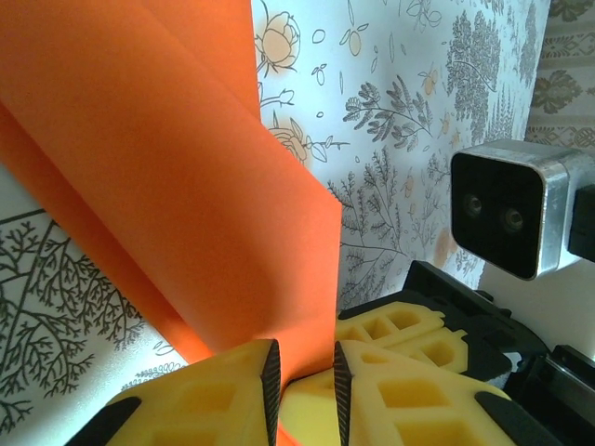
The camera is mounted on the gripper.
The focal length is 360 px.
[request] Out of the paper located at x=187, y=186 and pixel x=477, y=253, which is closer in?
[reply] the paper located at x=187, y=186
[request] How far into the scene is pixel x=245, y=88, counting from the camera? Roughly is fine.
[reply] 10 centimetres
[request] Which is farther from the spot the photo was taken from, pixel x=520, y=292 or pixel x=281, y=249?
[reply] pixel x=520, y=292
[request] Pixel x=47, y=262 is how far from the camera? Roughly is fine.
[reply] 8 centimetres
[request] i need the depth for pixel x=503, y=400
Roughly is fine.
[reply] 6 centimetres
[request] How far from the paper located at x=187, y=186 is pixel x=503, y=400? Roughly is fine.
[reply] 7 centimetres
